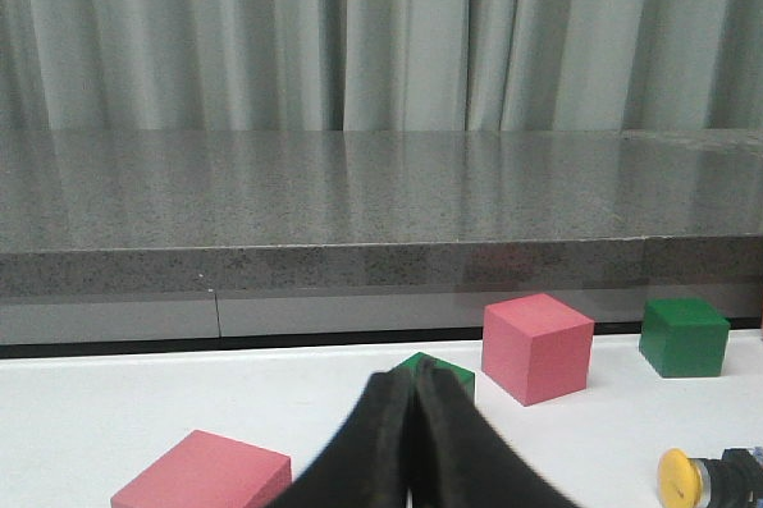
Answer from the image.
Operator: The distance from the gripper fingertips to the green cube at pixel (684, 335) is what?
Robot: Roughly 17.1 inches.
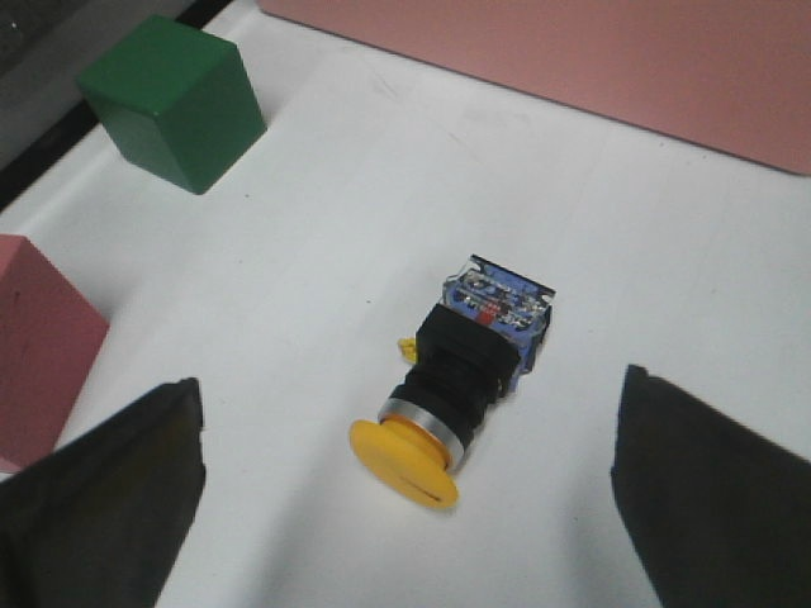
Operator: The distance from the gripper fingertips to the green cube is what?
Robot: Roughly 7.1 inches.
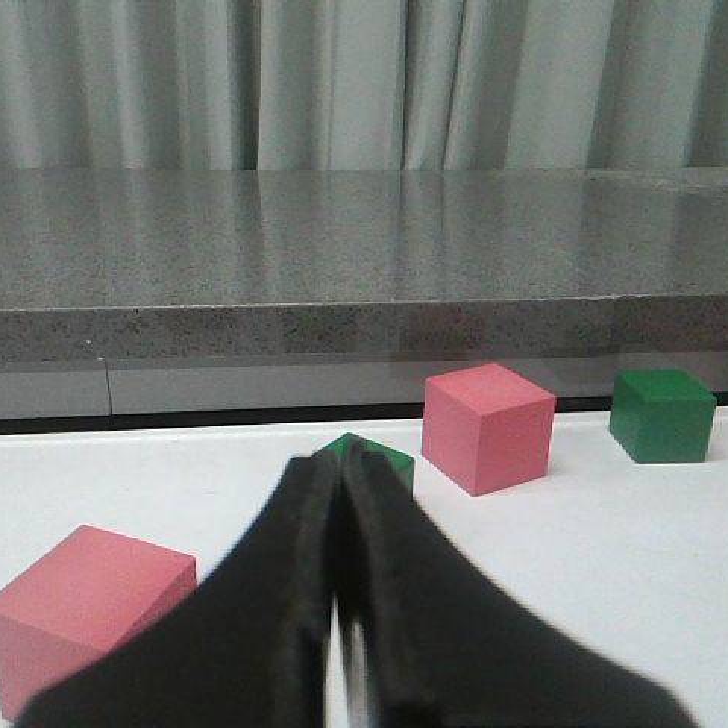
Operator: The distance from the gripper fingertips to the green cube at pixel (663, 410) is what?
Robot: Roughly 17.0 inches.
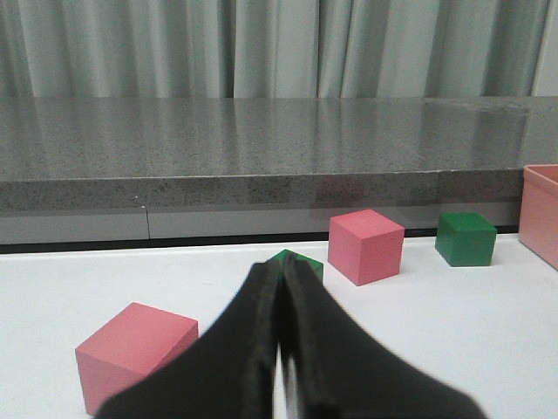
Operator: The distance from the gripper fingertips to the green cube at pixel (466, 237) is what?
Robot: Roughly 16.9 inches.
